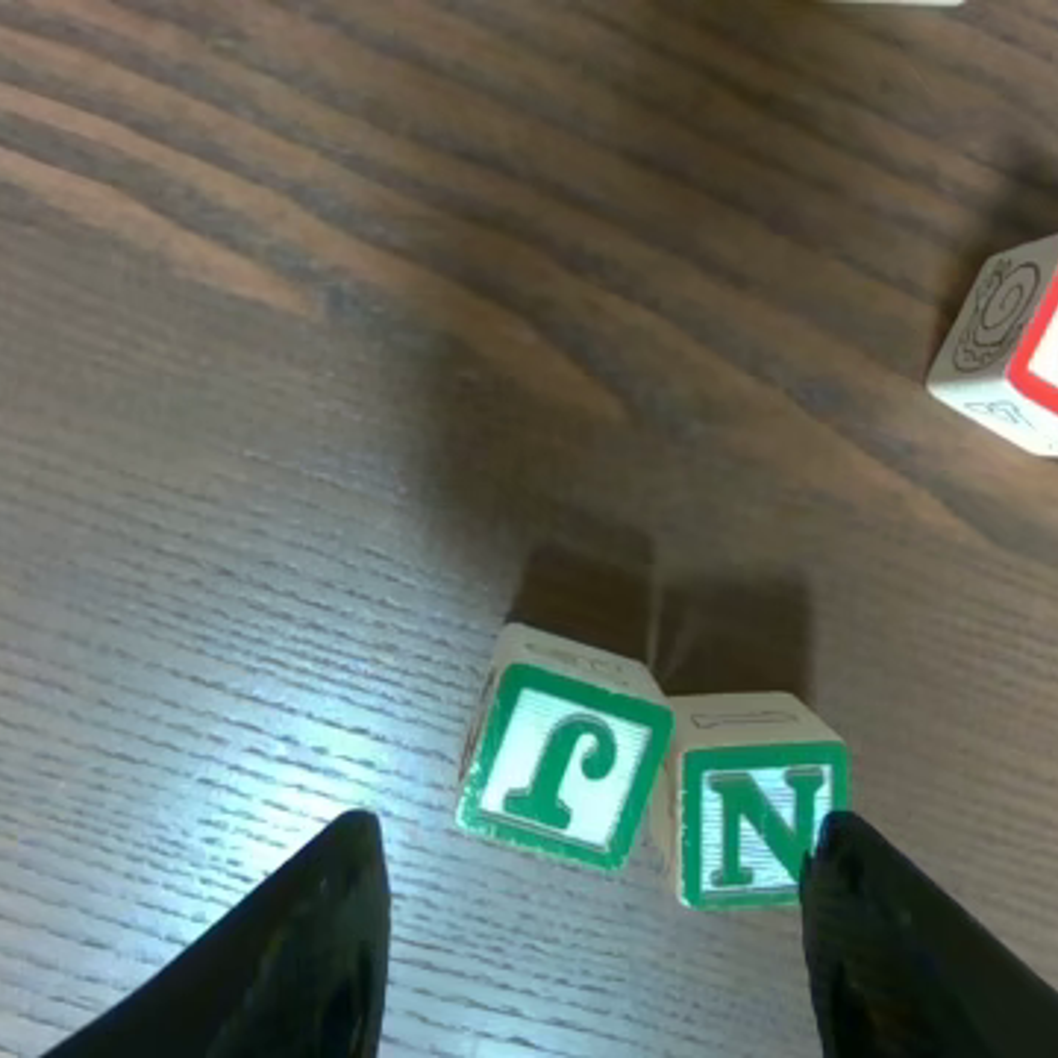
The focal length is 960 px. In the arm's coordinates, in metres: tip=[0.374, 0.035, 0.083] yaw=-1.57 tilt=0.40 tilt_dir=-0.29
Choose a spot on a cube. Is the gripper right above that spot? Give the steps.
Cube: pixel (571, 724)
Spot straight below the gripper: (535, 709)
Offset right in the image ~ 0.006 m
Offset up in the image ~ -0.003 m
Image right, in the arm's axes = (cos(yaw), sin(yaw)) = (cos(-1.57), sin(-1.57)) = (0.001, -1.000)
Image up, in the arm's axes = (-sin(yaw), cos(yaw)) = (1.000, 0.001)
Move = offset right * image right + offset up * image up = 0.006 * (0.001, -1.000) + (-0.003) * (1.000, 0.001) = (-0.003, -0.006) m
New position = tip + move = (0.374, 0.035) + (-0.003, -0.006) = (0.371, 0.029) m
Length of the move = sqrt((-0.003)**2 + (-0.006)**2) = 0.007 m
Lined up (within 0.02 m)? 0.007 < 0.02, so yes
